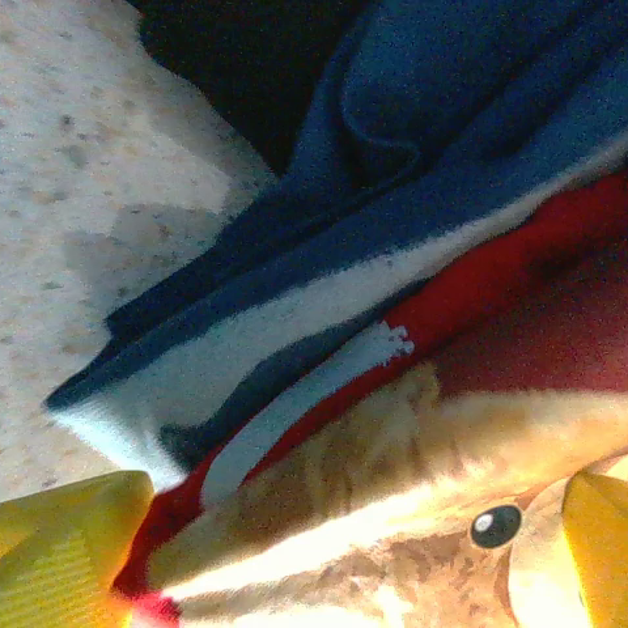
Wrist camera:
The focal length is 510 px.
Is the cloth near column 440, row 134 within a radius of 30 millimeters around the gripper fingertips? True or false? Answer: False.
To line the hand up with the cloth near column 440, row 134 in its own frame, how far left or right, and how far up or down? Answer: Right: 14 millimeters, up: 60 millimeters.
